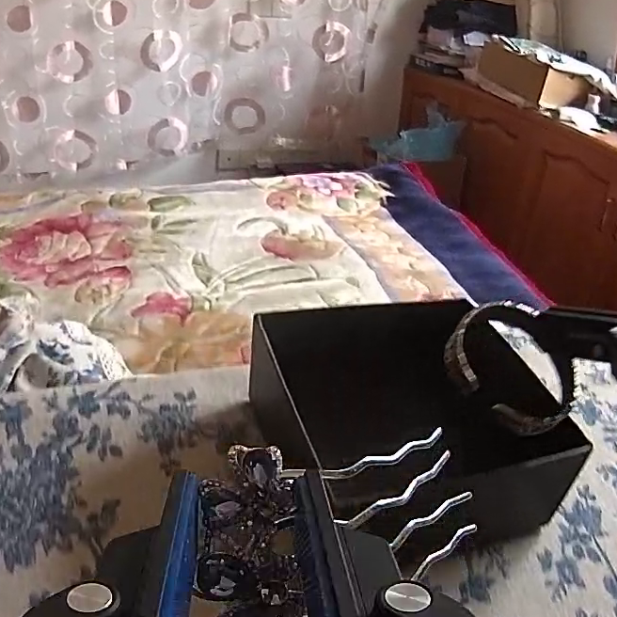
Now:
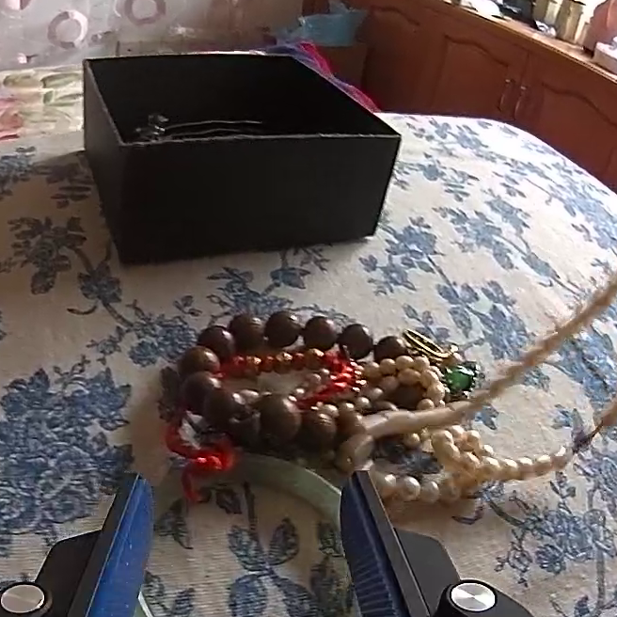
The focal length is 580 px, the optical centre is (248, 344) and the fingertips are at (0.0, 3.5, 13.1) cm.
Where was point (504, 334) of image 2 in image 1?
out of view
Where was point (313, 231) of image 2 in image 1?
[497, 535]
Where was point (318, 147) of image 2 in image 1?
[516, 474]
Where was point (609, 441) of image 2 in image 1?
out of view
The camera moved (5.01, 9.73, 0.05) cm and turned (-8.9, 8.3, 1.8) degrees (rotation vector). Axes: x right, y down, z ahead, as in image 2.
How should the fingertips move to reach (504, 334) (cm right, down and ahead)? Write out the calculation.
Match in image 1: out of view, so can't triangulate
Depth by eye ≈ 24.2 cm
Right of the camera ≈ 11.5 cm
Down from the camera ≈ -0.4 cm
From the fingertips = (right, down, depth) - fingertips = (11.5, -0.4, 24.2) - (0.0, 3.5, 13.1) = (11.5, -3.9, 11.1) cm
Between the fingers? no
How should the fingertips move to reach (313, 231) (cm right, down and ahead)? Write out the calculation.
Match in image 1: (497, 535)
Lens distortion: too large to triangulate
Depth by eye ≈ 26.3 cm
Right of the camera = (x - centre x) × depth / focal length = (313 - 248) × 26.3 / 580 = 2.9 cm
Down from the camera = (y - centre y) × depth / focal length = (231 - 344) × 26.3 / 580 = -5.1 cm
From the fingertips = (right, down, depth) - fingertips = (2.9, -5.1, 26.3) - (0.0, 3.5, 13.1) = (2.9, -8.6, 13.2) cm
Between the fingers? no
